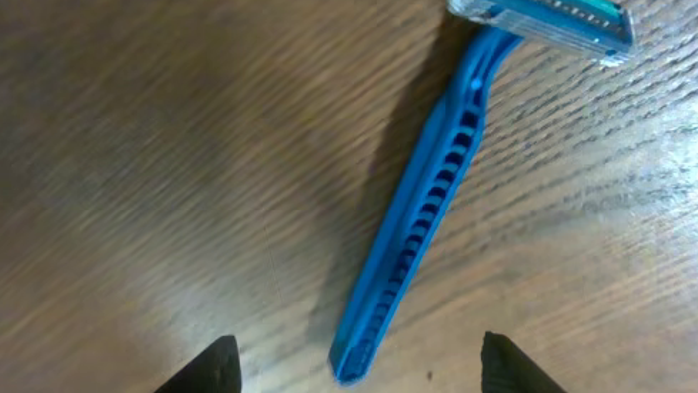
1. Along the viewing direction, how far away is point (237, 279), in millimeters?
135 mm
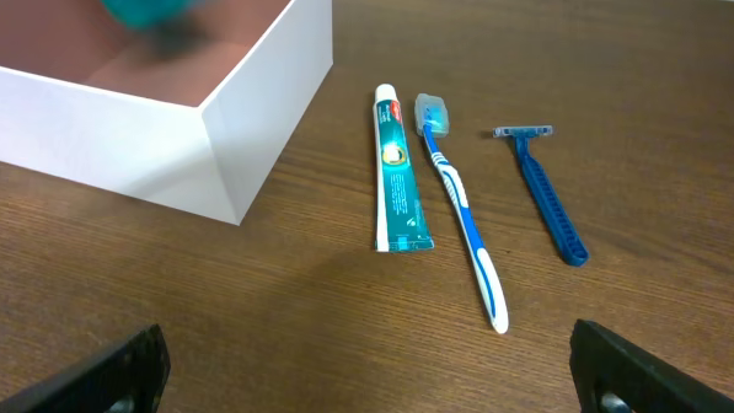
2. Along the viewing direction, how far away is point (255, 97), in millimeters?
227 mm
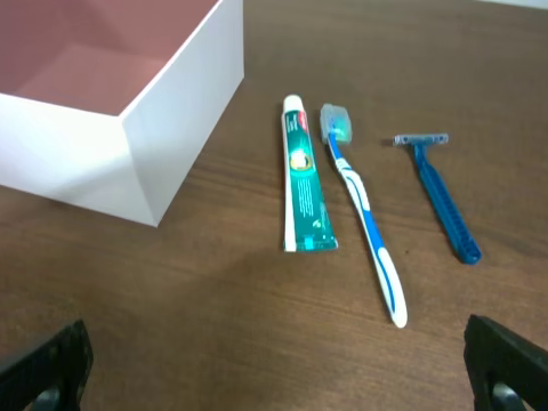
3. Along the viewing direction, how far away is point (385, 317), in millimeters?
221 mm
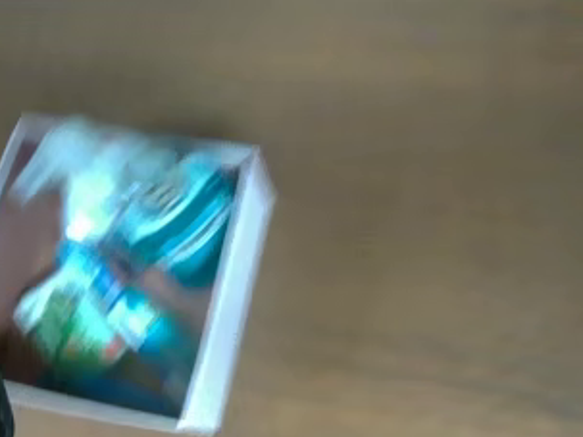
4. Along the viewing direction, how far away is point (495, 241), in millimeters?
503 mm
